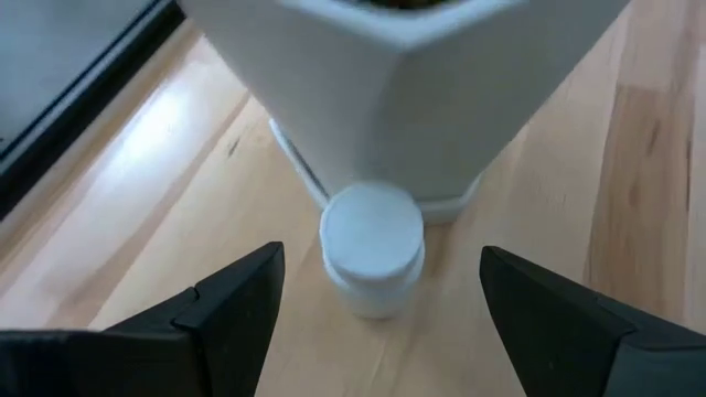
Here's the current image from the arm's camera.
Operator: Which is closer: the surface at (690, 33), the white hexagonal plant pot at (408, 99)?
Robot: It looks like the white hexagonal plant pot at (408, 99) is nearer.
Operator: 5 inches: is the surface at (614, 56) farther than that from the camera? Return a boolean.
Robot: True
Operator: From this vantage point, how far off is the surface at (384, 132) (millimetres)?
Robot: Depth: 104 millimetres.
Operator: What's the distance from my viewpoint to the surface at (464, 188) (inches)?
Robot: It's about 6.5 inches away.
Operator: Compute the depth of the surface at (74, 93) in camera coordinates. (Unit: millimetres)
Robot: The camera is 238 millimetres from the surface at (74, 93).
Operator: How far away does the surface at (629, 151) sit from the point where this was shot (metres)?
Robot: Roughly 0.206 metres from the viewpoint.
